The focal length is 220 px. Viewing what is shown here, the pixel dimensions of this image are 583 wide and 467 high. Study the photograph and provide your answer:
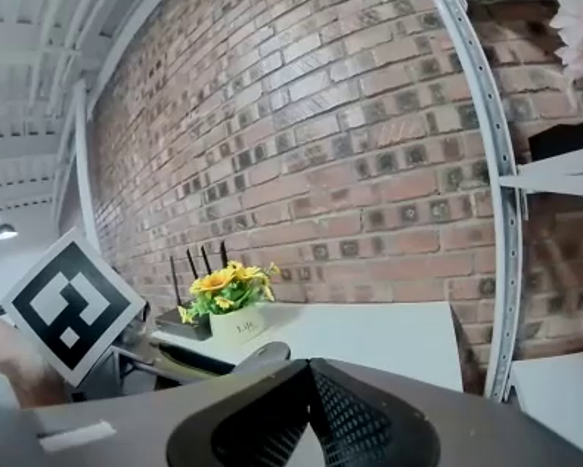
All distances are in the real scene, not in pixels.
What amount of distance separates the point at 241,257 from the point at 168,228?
0.463 meters

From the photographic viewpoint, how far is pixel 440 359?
0.263 meters

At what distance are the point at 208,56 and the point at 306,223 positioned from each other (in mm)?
715

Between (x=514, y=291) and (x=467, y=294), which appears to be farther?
(x=467, y=294)

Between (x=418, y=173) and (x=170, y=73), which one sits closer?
(x=418, y=173)

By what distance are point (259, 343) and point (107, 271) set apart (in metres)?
0.410

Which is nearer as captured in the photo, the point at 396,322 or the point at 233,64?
the point at 396,322

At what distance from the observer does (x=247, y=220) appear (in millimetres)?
691

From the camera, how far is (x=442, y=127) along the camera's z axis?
37.7 centimetres

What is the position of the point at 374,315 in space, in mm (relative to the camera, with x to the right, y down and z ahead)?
(184, 183, 457)

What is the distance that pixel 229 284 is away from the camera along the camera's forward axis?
0.467m

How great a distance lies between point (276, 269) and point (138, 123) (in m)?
1.131

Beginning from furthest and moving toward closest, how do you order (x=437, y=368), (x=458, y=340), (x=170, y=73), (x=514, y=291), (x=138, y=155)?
(x=138, y=155) > (x=170, y=73) > (x=458, y=340) > (x=514, y=291) > (x=437, y=368)

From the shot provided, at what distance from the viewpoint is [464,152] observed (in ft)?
1.188

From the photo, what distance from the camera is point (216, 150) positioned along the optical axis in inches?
28.33

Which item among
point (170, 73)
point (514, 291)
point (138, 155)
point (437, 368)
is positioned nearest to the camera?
point (437, 368)

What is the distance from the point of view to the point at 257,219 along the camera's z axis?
667mm

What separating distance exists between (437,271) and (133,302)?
51.7cm

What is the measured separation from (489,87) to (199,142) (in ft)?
2.734

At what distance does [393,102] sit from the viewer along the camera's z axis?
419 mm

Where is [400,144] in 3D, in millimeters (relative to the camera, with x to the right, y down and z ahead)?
(229, -194, 428)

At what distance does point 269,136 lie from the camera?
60.0 cm

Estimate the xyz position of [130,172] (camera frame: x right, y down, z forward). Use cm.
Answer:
(-91.3, -35.5, 111.8)
